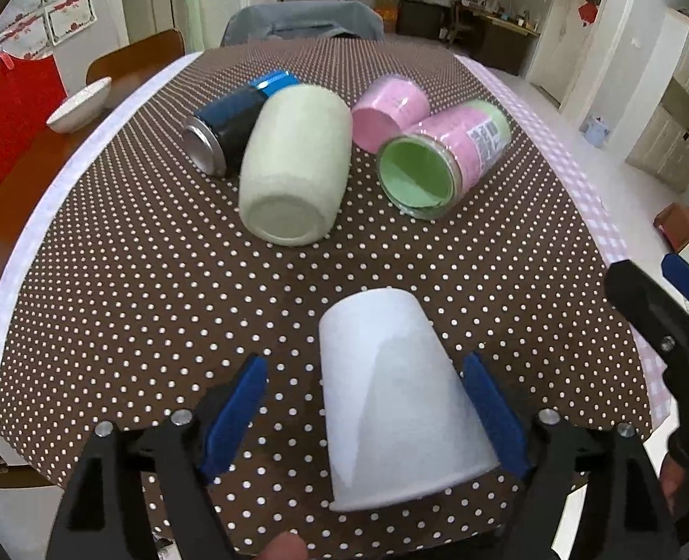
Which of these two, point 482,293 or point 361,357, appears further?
point 482,293

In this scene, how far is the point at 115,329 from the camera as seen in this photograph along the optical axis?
0.524 feet

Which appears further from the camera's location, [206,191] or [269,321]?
[206,191]

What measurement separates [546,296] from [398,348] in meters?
0.15

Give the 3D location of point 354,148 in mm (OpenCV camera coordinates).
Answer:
(8, -125, 265)

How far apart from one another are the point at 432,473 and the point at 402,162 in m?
0.19

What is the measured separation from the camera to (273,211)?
0.542ft

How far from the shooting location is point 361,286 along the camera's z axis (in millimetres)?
189

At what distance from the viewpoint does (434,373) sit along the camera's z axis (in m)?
0.10

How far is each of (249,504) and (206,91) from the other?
49.5 centimetres

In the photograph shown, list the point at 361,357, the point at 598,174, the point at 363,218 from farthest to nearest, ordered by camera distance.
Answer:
the point at 598,174 → the point at 363,218 → the point at 361,357

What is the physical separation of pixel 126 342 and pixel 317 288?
0.450 feet

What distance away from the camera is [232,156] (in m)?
0.21

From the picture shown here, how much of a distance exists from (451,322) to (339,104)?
0.558 feet

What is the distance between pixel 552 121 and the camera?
6.521ft

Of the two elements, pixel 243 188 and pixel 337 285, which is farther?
pixel 337 285

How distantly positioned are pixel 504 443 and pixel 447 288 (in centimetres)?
13.1

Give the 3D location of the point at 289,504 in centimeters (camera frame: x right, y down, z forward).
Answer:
(-3.0, 11.3, 11.7)

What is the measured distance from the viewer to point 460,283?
7.54 inches

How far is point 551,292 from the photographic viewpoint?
189mm

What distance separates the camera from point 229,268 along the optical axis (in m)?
0.19

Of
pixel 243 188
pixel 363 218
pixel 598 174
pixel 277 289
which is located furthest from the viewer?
pixel 598 174

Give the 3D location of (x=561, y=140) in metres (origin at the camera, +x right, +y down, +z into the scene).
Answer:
(1.780, -1.163, 1.791)
